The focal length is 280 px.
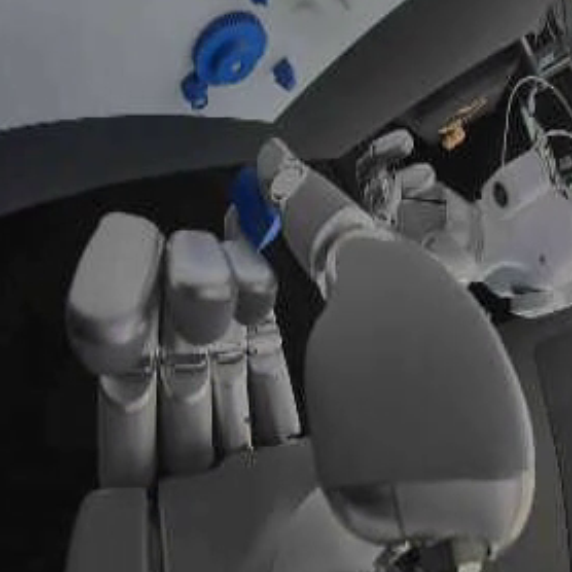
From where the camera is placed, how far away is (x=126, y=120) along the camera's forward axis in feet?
0.679

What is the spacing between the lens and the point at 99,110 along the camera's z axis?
0.560 feet

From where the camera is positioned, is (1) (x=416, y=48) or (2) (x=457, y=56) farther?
(2) (x=457, y=56)

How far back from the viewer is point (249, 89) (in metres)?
0.261

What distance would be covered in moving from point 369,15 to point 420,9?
0.085m

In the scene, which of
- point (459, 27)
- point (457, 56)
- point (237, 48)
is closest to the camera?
point (237, 48)

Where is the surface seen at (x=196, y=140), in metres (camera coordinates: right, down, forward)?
(-0.109, -0.140, 0.309)

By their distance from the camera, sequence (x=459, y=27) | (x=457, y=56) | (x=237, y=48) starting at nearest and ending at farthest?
1. (x=237, y=48)
2. (x=459, y=27)
3. (x=457, y=56)

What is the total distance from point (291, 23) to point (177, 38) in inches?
3.85

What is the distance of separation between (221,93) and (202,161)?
5.31 inches

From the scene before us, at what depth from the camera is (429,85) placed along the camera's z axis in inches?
19.17

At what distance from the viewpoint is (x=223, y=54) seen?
0.575ft

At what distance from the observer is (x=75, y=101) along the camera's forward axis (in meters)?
0.147

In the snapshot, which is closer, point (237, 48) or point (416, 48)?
point (237, 48)

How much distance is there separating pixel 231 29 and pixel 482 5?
1.189ft

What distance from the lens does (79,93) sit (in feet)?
0.472

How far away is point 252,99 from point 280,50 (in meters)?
0.066

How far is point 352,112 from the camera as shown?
46.8 cm

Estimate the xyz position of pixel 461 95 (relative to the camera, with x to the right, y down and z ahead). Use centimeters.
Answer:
(91.9, -80.4, 114.5)

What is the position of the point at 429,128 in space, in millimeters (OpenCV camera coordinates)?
(862, -767, 1438)

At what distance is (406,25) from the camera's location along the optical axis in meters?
0.262

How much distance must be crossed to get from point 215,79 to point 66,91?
0.112 m
